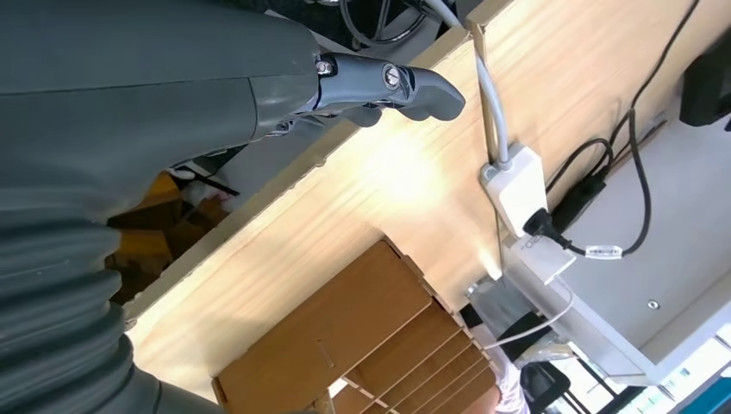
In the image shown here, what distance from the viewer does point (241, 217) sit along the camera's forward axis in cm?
22.3

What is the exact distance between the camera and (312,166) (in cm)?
22.1

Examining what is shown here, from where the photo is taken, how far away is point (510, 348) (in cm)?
58.9

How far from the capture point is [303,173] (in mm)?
221

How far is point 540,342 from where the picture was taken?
0.58 meters

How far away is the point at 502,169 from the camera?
34.3 centimetres

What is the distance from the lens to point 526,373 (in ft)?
3.18
